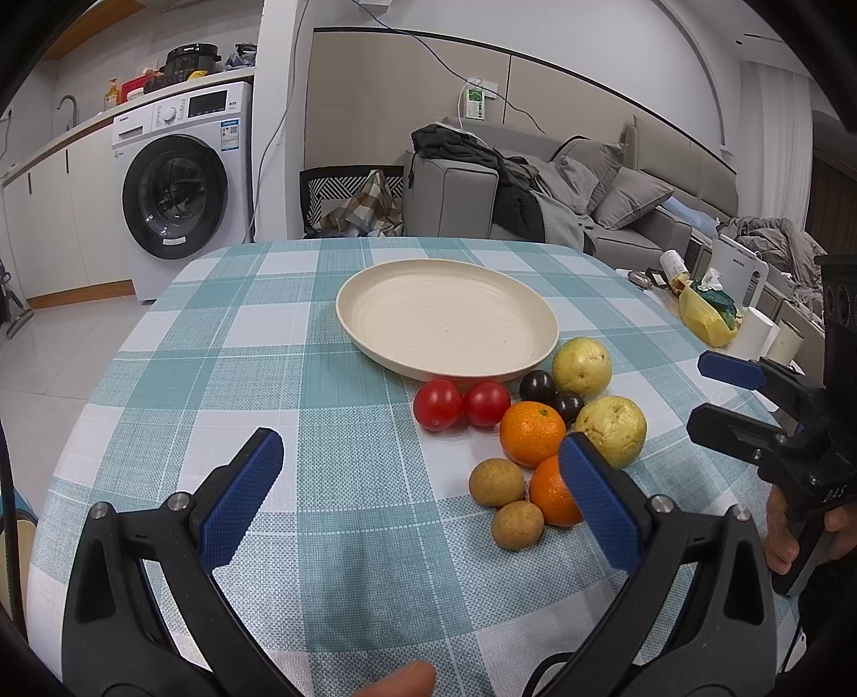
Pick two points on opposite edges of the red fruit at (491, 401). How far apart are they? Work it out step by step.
Actual span ≈ 2.9 cm
Endpoints: (466, 414), (508, 393)
Span in the image = √((508 - 466)² + (414 - 393)²) = 47 px
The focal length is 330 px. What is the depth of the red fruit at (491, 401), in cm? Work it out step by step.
Depth = focal length × actual span / span in the image = 330 × 2.9 / 47 = 20.4 cm
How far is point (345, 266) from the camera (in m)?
0.398
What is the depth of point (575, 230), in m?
1.047
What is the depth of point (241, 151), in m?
0.875
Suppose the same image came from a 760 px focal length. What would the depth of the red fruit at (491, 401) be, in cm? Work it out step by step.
Depth = focal length × actual span / span in the image = 760 × 2.9 / 47 = 46.9 cm
